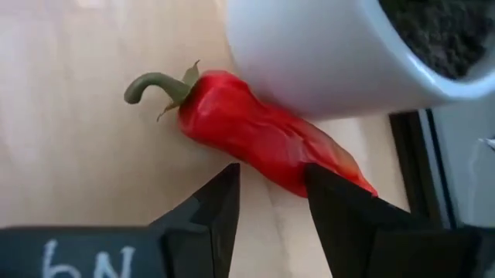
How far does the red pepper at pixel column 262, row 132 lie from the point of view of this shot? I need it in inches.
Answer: 4.0
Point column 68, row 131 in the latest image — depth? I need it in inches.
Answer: 3.9
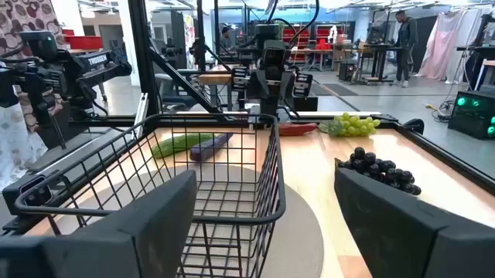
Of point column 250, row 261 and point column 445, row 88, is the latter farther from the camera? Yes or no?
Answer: Yes.
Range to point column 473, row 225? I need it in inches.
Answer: 2.4
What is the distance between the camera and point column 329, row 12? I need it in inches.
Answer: 197.6
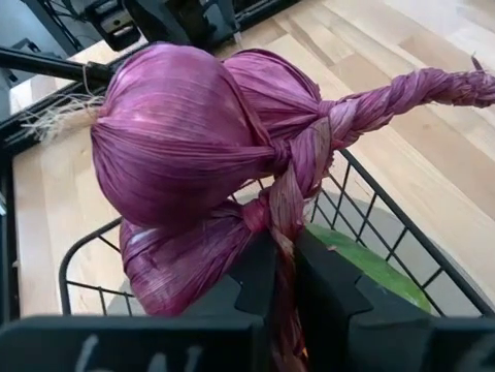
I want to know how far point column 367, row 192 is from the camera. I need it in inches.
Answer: 13.9
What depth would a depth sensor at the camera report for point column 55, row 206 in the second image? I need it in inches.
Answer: 15.9
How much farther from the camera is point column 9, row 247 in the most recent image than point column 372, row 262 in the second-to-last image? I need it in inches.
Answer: 14.2
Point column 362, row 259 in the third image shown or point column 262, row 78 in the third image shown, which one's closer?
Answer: point column 262, row 78 in the third image shown
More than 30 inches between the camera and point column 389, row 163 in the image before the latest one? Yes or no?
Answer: No.
